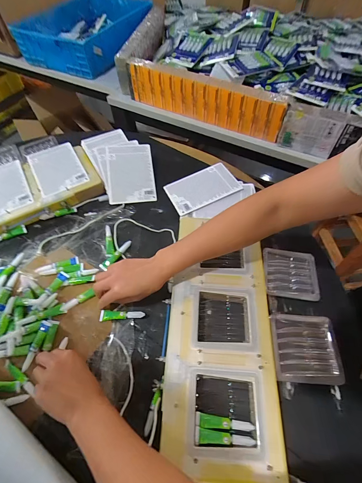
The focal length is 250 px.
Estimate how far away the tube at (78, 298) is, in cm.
47.6
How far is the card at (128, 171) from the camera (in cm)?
65.0
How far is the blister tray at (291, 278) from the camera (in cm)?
50.8
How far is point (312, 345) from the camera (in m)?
0.411
